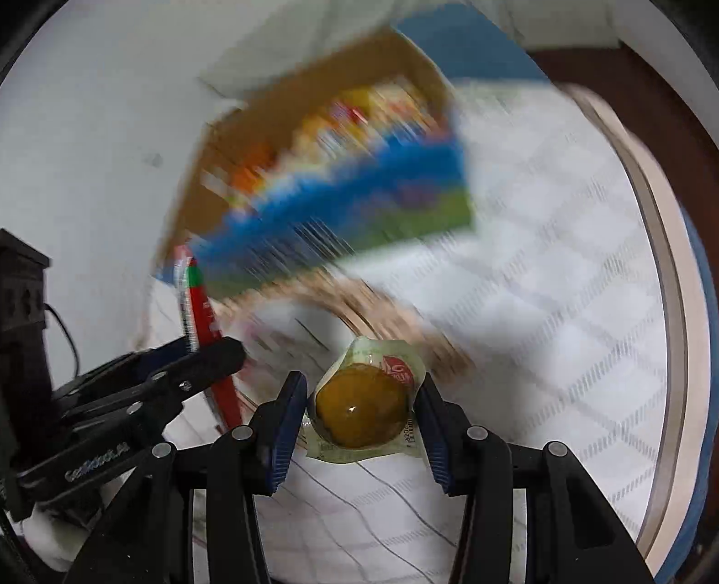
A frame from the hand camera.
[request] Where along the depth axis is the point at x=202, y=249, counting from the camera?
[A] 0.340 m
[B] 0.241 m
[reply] [B]
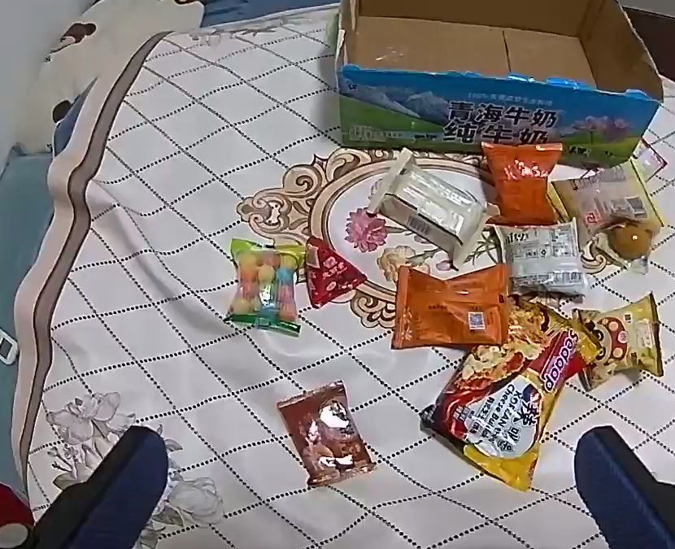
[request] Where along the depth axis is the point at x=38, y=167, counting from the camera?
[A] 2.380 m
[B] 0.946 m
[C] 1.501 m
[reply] [B]
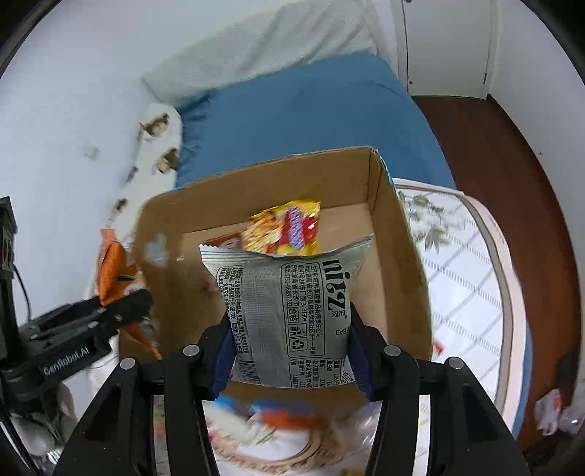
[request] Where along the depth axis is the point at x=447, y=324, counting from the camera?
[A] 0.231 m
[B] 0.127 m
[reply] [A]
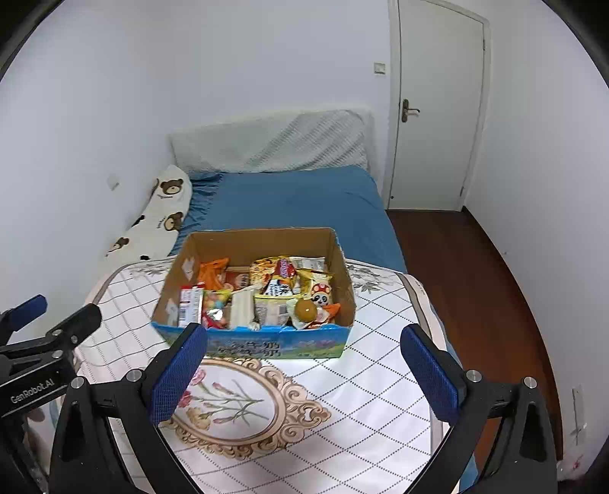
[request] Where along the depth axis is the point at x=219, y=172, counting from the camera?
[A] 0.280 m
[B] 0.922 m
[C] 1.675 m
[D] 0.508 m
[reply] [C]
